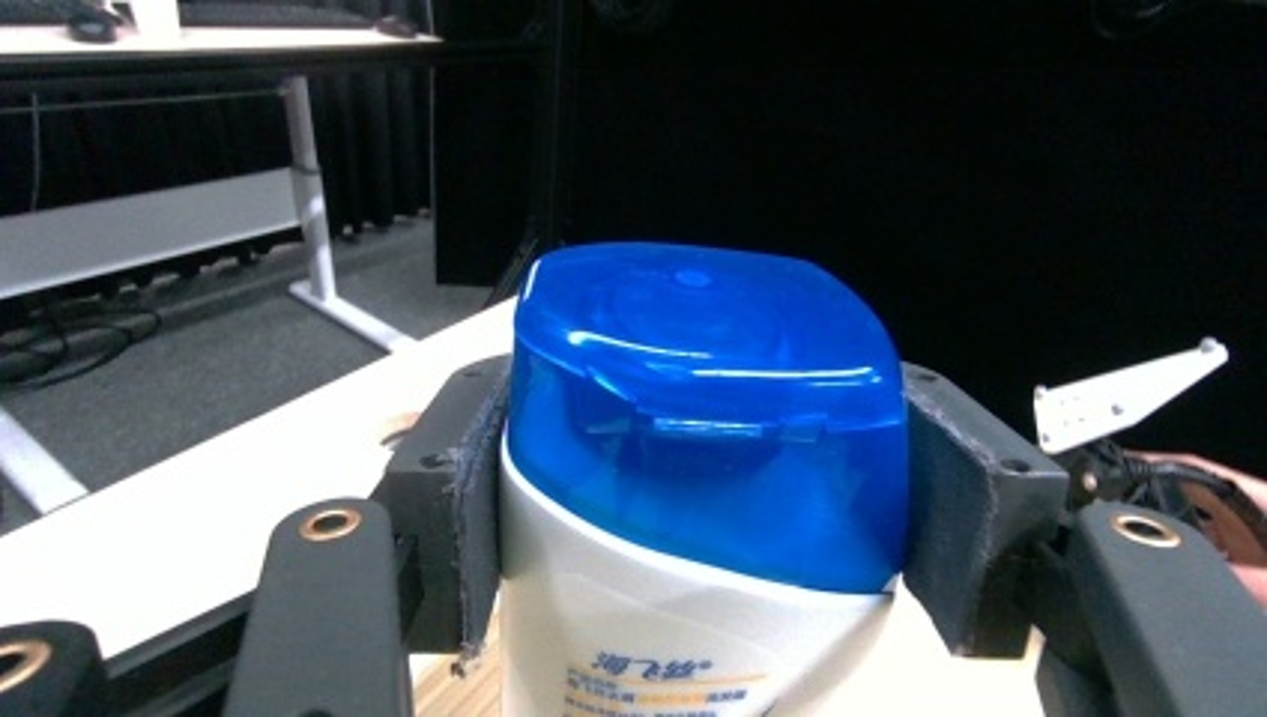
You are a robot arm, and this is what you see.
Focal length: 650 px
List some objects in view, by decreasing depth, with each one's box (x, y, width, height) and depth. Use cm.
- white desk: [0, 27, 439, 487], 131.1 cm
- white desk: [0, 305, 1040, 412], 35.0 cm

